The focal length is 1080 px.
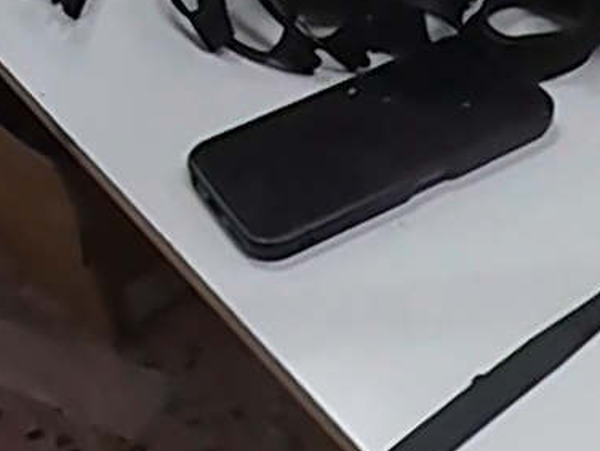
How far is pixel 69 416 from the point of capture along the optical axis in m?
1.323

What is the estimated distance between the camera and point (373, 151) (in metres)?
0.534

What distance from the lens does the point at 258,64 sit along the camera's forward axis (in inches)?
22.03

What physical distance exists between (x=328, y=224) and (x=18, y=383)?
990 mm

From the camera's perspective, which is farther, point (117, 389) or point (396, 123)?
point (117, 389)

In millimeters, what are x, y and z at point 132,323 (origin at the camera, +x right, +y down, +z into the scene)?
(-222, 130, 1450)

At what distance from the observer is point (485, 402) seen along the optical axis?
16.03 inches

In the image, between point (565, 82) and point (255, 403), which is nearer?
point (565, 82)

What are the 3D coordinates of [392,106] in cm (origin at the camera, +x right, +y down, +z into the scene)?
(4.6, -6.0, 53.7)

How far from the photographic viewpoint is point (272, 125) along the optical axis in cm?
52.4

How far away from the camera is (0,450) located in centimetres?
130.6

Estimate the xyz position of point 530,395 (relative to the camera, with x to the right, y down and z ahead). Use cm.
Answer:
(8.8, 6.5, 41.1)

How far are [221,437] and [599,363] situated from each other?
3.021 feet

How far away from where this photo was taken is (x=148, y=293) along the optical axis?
1.409 meters

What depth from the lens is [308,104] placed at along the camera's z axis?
1.741 ft

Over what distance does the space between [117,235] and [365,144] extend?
78.4cm

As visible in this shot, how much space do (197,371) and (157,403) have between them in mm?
65

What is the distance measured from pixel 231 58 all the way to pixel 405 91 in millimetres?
96

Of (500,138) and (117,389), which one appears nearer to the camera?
(500,138)

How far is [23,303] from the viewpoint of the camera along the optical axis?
1444 mm

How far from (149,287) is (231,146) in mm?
900
